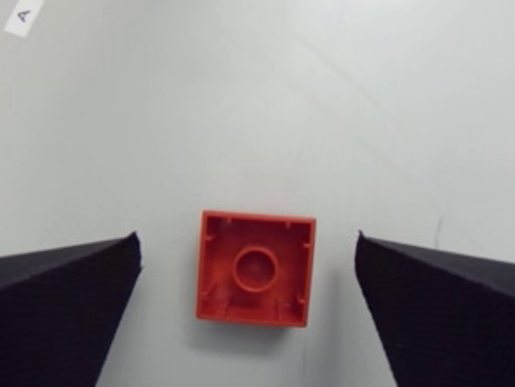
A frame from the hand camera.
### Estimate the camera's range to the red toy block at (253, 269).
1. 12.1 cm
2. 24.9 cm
1

